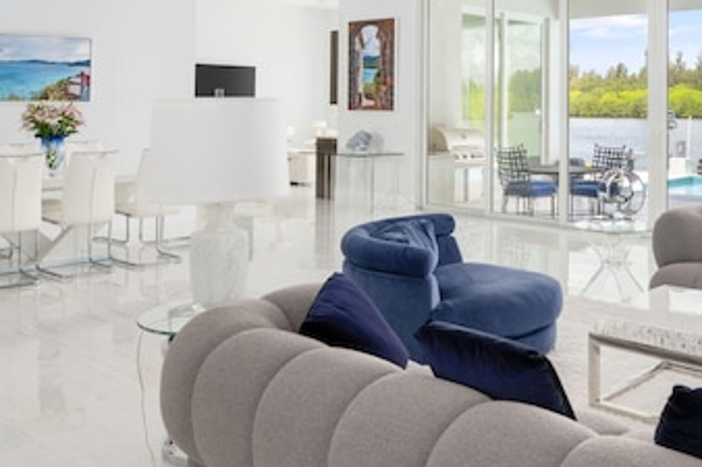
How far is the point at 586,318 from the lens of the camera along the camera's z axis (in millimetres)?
4844

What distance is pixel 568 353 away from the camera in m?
4.17

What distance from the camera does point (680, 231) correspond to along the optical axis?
187 inches

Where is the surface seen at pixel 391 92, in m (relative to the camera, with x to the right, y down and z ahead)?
(0.52, -1.77, 10.26)

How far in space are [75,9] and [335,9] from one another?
7.02 meters

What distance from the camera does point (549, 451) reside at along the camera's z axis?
1555 millimetres

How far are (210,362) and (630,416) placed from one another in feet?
5.78

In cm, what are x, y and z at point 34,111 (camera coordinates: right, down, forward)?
(-259, -103, 719)

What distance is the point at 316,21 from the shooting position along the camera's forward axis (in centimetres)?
1477

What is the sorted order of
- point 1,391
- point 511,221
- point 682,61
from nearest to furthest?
point 1,391
point 682,61
point 511,221

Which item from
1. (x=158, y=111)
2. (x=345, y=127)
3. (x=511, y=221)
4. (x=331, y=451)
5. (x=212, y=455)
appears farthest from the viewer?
(x=345, y=127)

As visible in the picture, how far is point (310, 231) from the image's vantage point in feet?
28.5

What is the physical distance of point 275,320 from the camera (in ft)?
8.45

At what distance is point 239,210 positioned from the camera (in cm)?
1001

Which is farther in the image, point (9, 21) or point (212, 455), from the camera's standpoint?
point (9, 21)

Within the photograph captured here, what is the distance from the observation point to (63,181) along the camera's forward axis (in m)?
6.76

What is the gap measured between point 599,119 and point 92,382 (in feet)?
19.8

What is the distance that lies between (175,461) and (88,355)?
5.02ft

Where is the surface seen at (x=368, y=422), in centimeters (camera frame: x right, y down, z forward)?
(4, 41, 183)

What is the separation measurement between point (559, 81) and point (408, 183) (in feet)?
7.79

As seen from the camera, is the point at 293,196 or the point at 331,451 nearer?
the point at 331,451

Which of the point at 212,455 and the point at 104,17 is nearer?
the point at 212,455

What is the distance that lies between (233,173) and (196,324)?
2.07 ft
